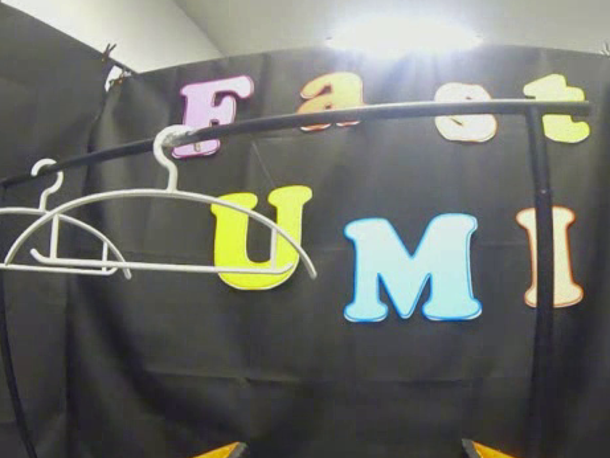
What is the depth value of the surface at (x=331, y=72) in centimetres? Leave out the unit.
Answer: 127.6
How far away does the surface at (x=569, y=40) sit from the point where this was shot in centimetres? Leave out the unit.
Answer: 241.7
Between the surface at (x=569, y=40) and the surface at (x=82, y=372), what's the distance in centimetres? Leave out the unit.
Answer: 359.8
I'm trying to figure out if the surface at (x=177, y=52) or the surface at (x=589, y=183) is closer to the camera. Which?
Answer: surface at (x=589, y=183)
